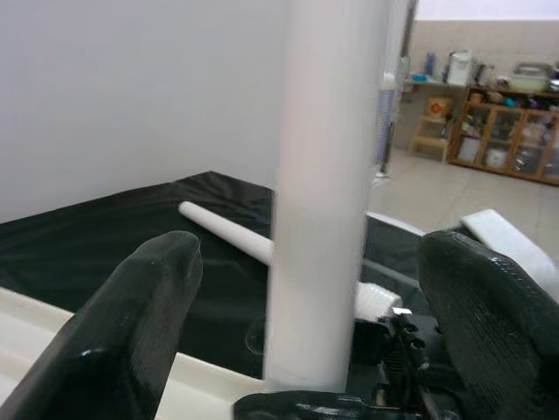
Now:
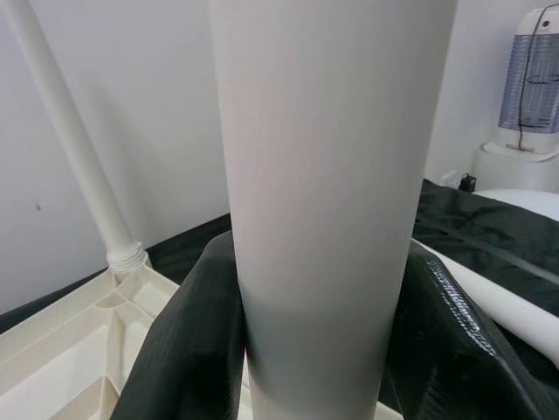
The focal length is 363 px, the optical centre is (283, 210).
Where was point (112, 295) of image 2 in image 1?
out of view
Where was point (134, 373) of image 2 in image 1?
on the gripper
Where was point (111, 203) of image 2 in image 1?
out of view
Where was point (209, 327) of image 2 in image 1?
on the gripper
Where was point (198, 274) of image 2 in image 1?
on the gripper
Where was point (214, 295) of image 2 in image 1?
on the gripper
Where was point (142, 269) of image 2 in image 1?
out of view
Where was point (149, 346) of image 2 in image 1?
on the gripper
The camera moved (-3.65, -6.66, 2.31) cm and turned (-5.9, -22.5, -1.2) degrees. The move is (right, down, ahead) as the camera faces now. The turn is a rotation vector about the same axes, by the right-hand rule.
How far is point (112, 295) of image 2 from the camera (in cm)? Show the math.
In image 1: out of view, so can't triangulate
Estimated depth ≈ 49.0 cm
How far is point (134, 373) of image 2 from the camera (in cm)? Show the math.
In image 1: it moves with the camera, so can't triangulate
Estimated depth ≈ 5.8 cm
